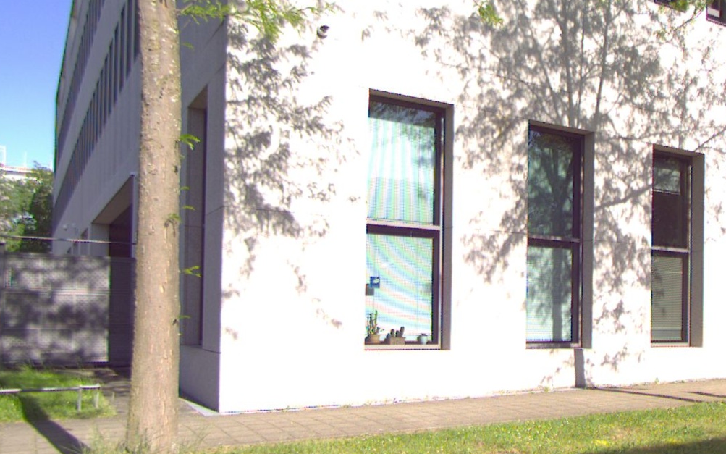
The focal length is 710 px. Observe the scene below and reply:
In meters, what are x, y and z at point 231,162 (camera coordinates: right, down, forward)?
(-1.74, -0.82, 10.02)

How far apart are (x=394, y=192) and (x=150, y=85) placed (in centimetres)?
6426

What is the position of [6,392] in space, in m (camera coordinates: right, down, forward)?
(-4.35, 1.98, 9.19)

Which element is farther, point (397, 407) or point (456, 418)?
point (397, 407)

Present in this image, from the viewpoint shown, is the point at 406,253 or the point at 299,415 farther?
the point at 406,253

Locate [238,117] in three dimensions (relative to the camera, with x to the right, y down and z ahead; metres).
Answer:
(-1.65, -1.40, 10.13)

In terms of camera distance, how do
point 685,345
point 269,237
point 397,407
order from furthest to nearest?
point 685,345 > point 269,237 > point 397,407

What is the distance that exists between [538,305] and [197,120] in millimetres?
6627

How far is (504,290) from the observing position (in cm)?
1173

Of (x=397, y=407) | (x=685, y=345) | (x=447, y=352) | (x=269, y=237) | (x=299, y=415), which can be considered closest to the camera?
(x=299, y=415)

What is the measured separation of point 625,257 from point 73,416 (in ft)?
31.2

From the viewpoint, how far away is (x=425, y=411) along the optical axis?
8.65 m

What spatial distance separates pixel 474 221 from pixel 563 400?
334 centimetres

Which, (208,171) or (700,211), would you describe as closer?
(208,171)

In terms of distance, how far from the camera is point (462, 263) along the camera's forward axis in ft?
37.6

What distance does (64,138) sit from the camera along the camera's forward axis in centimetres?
4538

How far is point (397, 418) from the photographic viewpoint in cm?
812

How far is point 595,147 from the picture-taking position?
42.2 ft

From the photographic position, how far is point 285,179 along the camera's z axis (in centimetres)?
1033

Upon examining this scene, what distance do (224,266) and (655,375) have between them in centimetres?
809

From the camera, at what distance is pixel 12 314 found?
14.3 metres

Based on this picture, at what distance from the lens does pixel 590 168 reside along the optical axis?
12.8 m

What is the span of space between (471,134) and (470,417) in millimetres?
5050
